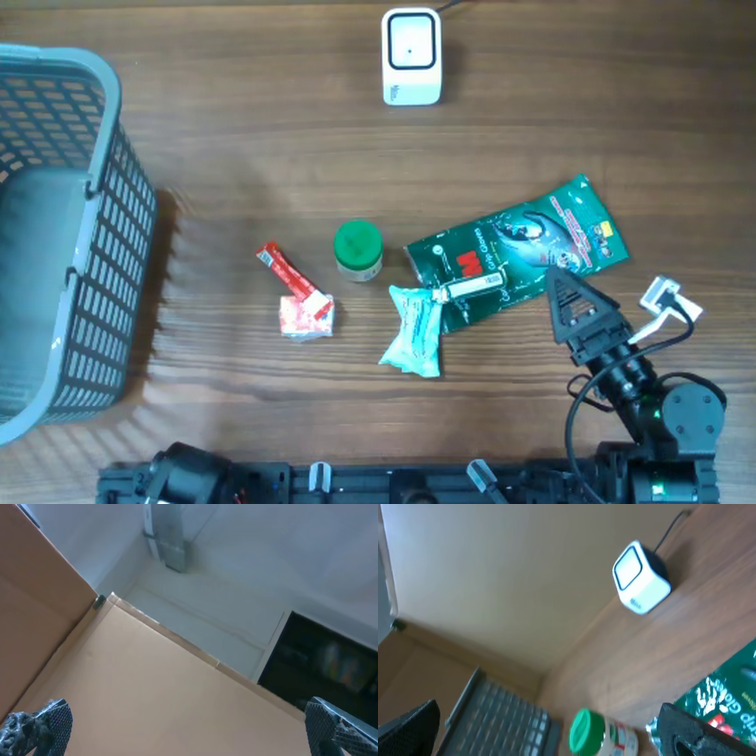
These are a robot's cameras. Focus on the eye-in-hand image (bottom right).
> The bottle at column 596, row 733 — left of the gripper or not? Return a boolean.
false
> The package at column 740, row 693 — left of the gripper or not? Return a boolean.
false
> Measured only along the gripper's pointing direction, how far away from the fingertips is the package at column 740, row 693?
3.7 in or so.
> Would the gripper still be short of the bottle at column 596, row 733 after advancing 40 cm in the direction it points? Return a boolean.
false
